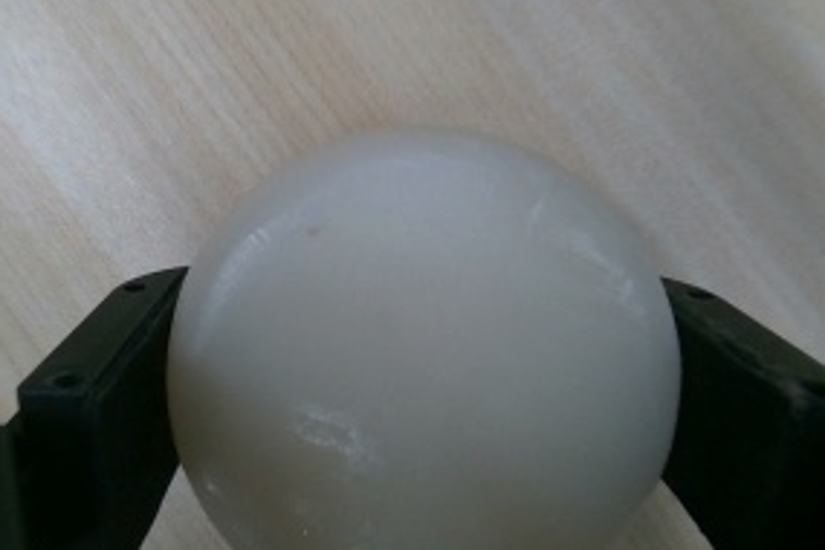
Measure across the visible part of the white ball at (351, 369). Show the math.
True size ≈ 6.2 cm
Edges: (169, 369), (678, 369)
Size in pixels = 678 - 169 = 509 px
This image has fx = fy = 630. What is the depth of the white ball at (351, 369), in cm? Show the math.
Depth = focal length · true size / size in pixels = 630 · 6.2 / 509 = 7.7 cm
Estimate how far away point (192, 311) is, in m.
0.076
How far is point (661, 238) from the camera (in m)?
0.113
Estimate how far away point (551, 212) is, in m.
0.072
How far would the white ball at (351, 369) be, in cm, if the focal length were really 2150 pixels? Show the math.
Depth = focal length · true size / size in pixels = 2150 · 6.2 / 509 = 26.2 cm
